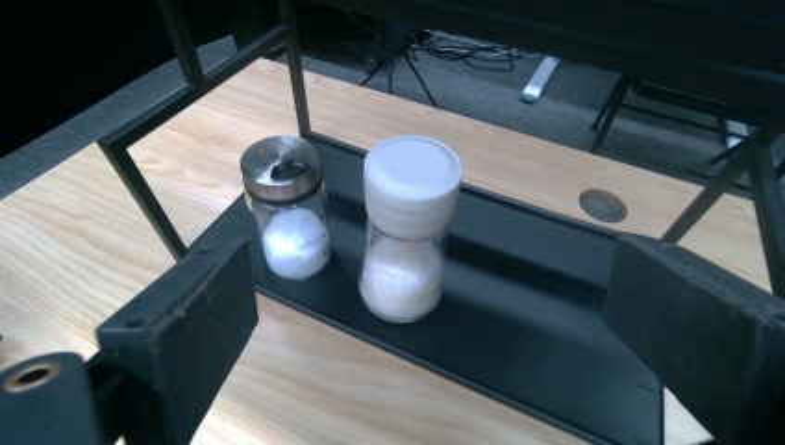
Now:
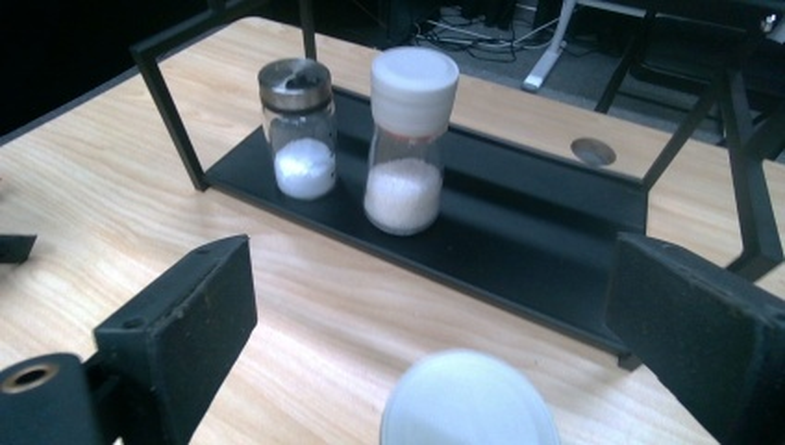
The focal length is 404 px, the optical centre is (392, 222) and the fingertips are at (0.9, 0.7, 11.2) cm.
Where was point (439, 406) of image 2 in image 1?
out of view
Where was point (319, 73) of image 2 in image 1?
[308, 155]
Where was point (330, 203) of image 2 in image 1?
[324, 281]
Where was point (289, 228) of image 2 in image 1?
[280, 312]
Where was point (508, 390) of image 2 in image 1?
out of view
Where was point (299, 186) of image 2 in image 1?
[289, 267]
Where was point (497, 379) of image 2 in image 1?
out of view
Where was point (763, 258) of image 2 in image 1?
out of view
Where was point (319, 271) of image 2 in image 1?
[313, 365]
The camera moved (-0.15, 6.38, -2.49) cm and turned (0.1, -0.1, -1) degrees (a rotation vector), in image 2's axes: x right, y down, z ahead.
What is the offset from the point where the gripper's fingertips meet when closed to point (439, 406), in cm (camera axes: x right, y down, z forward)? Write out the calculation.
Same point in image 1: out of view, so can't triangulate
Depth by eye ≈ 12.1 cm
Right of the camera = (x - centre x) * depth / focal length = (439 - 392) * 12.1 / 404 = 1.4 cm
Down from the camera = (y - centre y) * depth / focal length = (406 - 222) * 12.1 / 404 = 5.5 cm
Offset = (right, down, depth) - fingertips = (1.4, 5.5, 12.1) - (0.9, 0.7, 11.2) = (0.5, 4.8, 0.9) cm
Between the fingers? no
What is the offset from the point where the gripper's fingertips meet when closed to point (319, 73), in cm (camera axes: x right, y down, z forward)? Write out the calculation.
Same point in image 1: (308, 155)
Lens distortion: small
Without the rotation = (308, 155) rotated by (-0.1, 0.1, 1) degrees = (310, 154)
Parallax in y = 154 - 73 = 81 px
Pixels from centre = 154 - 222 = -68 px
Depth = (focal length * move down - pixels from centre * move ahead) / parallax = (404 * 6.38 - (-68) * (-2.49)) / 81 = (2577.52 - 169.32) / 81 = 2408.2 / 81 = 29.7 cm
Right of the camera = (x - centre x) * depth / focal length = (319 - 392) * 29.7 / 404 = -5.4 cm
Down from the camera = (y - centre y) * depth / focal length = (73 - 222) * 29.7 / 404 = -11.0 cm
Offset = (right, down, depth) - fingertips = (-5.4, -11.0, 29.7) - (0.9, 0.7, 11.2) = (-6.3, -11.7, 18.5) cm
Between the fingers? no
